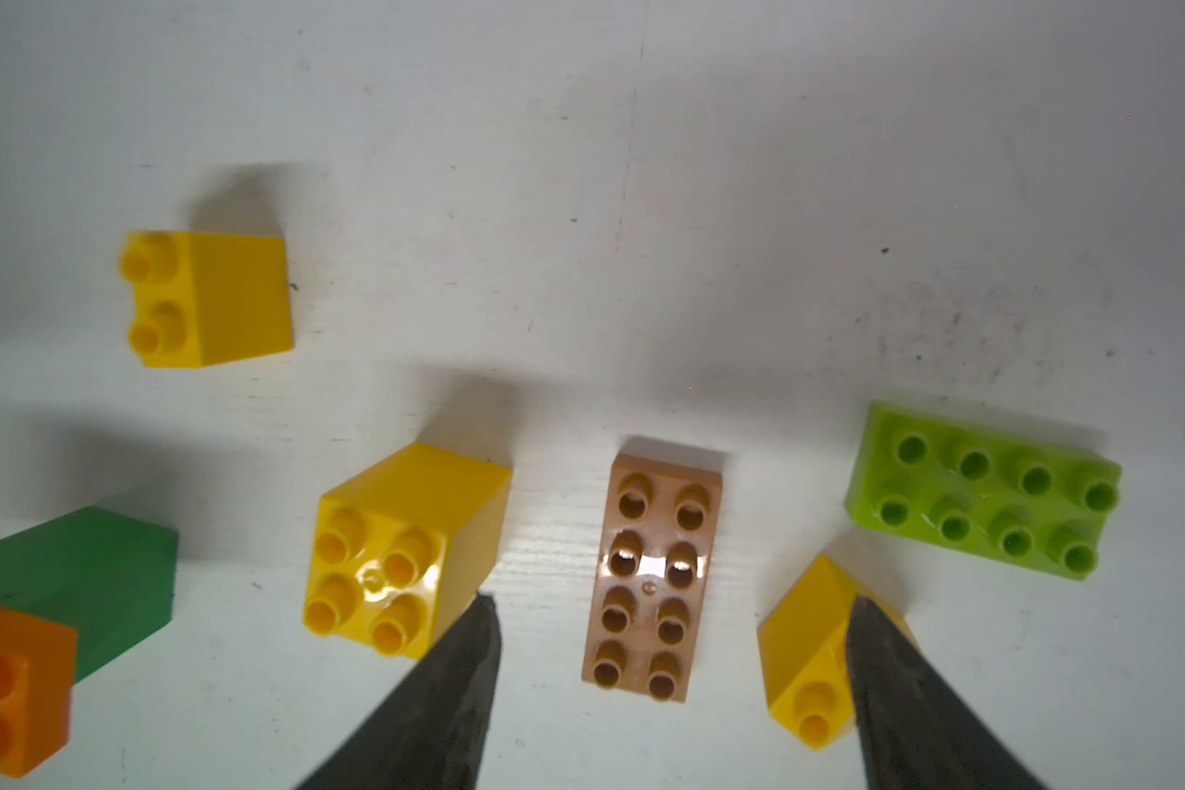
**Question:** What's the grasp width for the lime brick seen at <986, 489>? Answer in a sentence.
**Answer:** That'd be about 33 millimeters.

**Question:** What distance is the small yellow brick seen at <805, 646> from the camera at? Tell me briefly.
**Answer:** Roughly 131 millimeters from the viewpoint.

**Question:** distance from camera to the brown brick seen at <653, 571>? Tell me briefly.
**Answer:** About 144 millimeters.

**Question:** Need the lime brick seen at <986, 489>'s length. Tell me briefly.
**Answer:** About 67 millimeters.

